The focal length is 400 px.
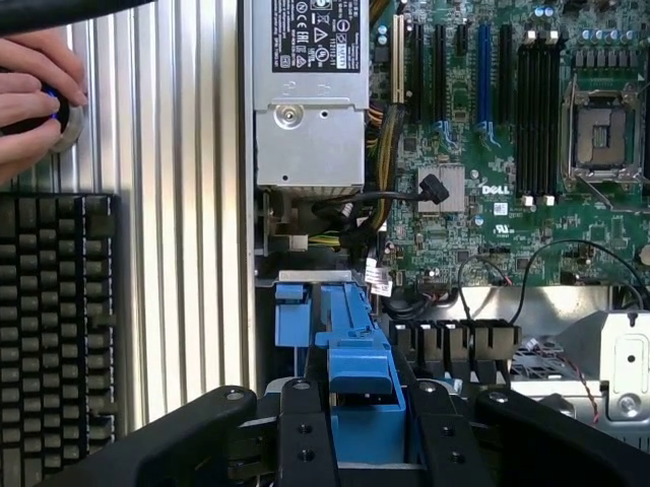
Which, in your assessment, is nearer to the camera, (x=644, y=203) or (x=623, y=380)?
(x=623, y=380)

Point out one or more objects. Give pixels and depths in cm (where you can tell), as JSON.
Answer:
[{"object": "keyboard", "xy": [56, 325], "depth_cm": 36.9}, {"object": "disk", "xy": [355, 349]}]

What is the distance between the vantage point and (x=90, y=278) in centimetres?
36.9

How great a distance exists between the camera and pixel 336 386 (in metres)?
0.109

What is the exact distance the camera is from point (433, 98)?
37.2 cm

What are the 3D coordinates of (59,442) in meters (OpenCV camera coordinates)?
(-0.252, 0.185, 0.375)

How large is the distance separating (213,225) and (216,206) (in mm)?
19

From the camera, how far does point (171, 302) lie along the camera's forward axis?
40.2 centimetres

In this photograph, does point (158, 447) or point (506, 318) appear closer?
point (158, 447)

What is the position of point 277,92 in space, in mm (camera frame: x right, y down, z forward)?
(-27, -88, 227)

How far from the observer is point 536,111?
1.232ft

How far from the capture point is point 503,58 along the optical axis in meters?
0.370

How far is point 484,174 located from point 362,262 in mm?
157

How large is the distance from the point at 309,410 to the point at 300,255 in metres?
0.204

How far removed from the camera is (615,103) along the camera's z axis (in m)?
0.377

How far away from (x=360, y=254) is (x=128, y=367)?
0.270 meters

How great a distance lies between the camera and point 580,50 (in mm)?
373
